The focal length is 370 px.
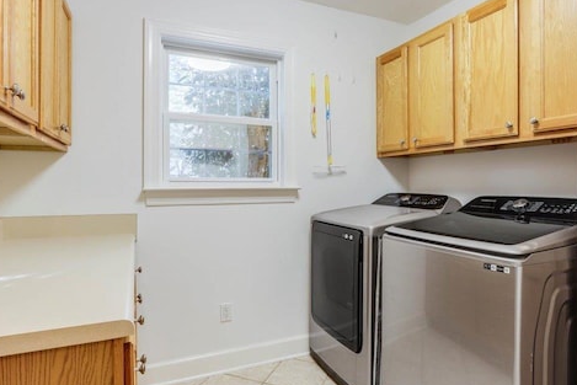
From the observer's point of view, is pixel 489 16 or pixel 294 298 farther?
pixel 294 298

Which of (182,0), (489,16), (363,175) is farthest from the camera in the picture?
(363,175)

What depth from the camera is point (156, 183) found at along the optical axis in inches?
85.6

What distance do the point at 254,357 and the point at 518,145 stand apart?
79.3 inches

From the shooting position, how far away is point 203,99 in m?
2.39

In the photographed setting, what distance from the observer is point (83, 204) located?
204 centimetres

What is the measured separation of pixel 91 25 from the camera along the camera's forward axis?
2.03 metres

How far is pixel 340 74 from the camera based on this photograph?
8.59 feet

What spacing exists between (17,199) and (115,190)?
1.48ft

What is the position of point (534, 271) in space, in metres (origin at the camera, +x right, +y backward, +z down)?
(0.83, -1.24, 0.26)

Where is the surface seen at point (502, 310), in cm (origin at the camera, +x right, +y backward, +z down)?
(72, -124, 40)

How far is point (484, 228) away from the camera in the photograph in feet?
5.17

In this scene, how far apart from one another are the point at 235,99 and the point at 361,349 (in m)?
1.71

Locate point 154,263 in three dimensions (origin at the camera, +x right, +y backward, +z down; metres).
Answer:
(-0.77, -2.18, 0.41)

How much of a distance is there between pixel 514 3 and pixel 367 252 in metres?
1.40

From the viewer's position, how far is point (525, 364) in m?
1.22

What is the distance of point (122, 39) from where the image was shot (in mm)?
2089

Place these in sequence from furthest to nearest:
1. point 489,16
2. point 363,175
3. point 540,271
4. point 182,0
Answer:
point 363,175, point 182,0, point 489,16, point 540,271

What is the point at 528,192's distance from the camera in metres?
2.00

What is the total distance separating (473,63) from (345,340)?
1.67 meters

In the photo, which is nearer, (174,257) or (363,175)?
(174,257)

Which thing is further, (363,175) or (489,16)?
(363,175)

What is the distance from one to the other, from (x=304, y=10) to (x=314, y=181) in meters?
1.18
